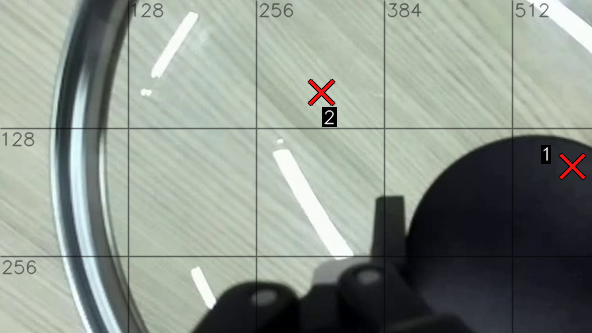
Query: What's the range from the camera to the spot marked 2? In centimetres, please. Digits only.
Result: 35.3
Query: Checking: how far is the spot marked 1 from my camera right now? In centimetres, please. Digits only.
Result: 14.2
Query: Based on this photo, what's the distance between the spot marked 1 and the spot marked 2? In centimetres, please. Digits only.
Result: 22.0
